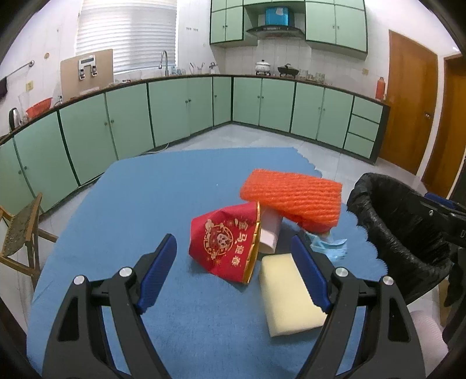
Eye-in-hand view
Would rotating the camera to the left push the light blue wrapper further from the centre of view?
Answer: yes
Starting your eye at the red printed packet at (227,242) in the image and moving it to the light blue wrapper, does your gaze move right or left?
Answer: right
